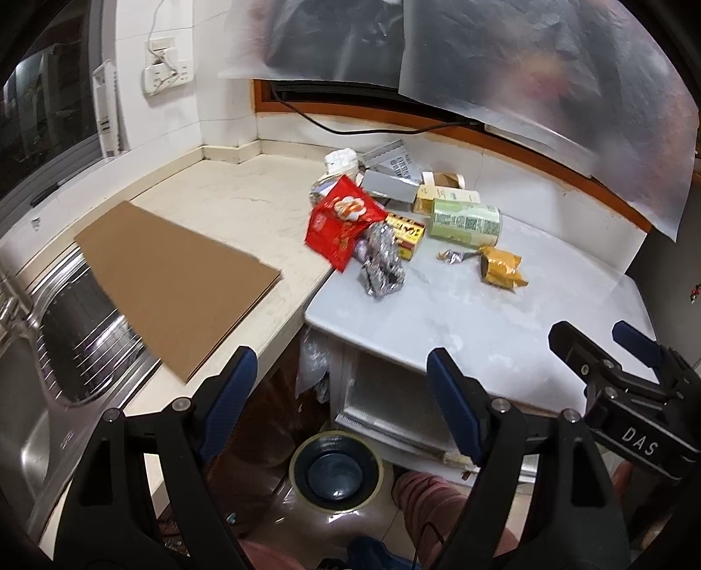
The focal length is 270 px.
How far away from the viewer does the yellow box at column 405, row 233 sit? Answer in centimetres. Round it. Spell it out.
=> thirty-seven centimetres
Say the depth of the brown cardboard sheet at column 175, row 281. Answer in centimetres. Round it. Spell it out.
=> thirty centimetres
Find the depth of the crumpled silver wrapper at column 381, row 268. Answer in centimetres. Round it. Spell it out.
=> thirty-one centimetres
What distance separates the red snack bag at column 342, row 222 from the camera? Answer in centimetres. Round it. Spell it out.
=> thirty-four centimetres
